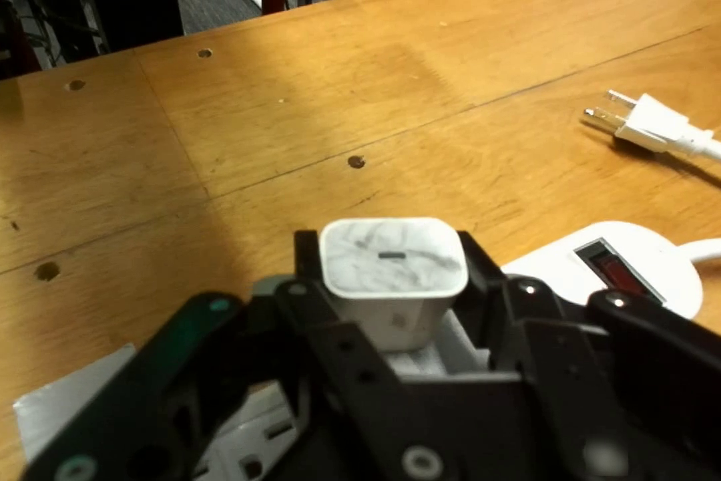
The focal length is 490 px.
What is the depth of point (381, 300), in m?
0.141
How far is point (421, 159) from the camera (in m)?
0.267
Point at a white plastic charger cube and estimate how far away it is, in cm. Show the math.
Pixel: (394, 261)
Edge pixels: (392, 218), (396, 351)
Apparent span = sqrt((396 - 392)^2 + (351 - 218)^2) = 133 px
Physical span ≈ 4.3 cm
Depth = focal length * physical span / apparent span = 490 * 4.3 / 133 = 15.8 cm
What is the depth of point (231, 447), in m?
0.159
